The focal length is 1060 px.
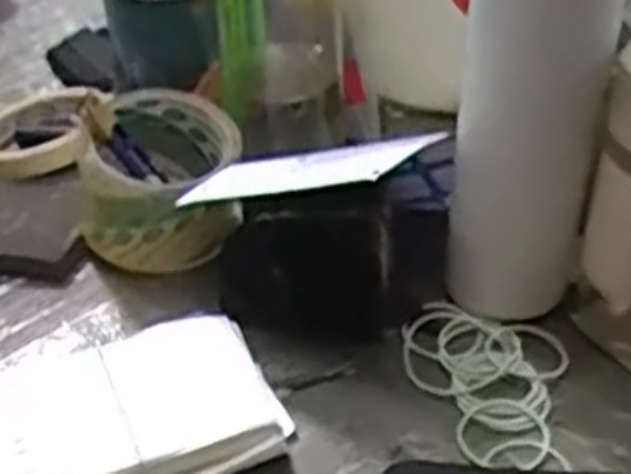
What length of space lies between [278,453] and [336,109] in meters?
0.22

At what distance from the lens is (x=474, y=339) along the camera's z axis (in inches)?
21.82

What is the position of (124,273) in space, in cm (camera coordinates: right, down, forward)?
(-11.0, 2.1, 60.6)

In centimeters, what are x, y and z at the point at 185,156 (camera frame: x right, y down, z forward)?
(-7.8, -4.8, 63.7)

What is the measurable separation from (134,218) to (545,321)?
0.741 feet

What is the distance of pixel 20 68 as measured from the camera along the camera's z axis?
2.567ft

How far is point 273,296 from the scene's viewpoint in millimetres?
557

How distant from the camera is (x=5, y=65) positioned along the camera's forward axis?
31.34 inches

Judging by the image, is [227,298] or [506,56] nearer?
[506,56]

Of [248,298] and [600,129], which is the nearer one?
[600,129]

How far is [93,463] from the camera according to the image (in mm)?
472

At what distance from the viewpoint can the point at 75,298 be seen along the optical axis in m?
0.59

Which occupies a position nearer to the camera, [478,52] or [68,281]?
[478,52]

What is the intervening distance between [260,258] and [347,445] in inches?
4.36

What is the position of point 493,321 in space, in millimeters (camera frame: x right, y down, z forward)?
(92, 44, 565)

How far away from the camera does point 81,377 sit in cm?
51.4

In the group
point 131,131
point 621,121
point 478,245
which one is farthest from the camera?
point 131,131

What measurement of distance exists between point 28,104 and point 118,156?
0.14m

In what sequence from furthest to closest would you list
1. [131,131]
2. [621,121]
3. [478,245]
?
[131,131]
[478,245]
[621,121]

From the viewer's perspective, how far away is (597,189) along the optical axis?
523mm

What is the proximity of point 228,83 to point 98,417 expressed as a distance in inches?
9.31

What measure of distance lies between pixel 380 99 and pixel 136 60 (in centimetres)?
16.3

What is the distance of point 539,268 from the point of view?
55.6 cm
